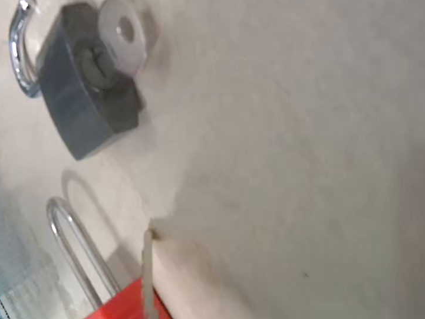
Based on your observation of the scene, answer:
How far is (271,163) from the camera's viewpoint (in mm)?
78

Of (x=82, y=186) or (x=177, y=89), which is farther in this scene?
(x=82, y=186)

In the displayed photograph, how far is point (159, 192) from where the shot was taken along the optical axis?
0.109 meters

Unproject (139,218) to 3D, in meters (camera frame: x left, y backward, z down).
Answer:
(0.023, -0.123, 0.017)

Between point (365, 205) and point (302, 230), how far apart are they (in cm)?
1.4

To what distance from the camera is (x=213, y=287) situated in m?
0.109

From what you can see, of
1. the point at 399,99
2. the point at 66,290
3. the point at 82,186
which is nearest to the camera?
the point at 399,99

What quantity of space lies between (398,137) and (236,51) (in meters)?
0.029

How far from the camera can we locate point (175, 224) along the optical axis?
0.360ft

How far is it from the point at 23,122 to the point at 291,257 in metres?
0.132

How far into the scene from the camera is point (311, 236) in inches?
3.08

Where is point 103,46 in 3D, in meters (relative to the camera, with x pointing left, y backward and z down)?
(0.026, -0.090, -0.025)

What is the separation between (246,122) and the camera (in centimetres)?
7.7

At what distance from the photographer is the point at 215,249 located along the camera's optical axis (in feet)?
0.334

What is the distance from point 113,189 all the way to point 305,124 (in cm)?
7.7

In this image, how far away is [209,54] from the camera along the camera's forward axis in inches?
3.01

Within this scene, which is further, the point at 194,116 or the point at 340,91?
the point at 194,116
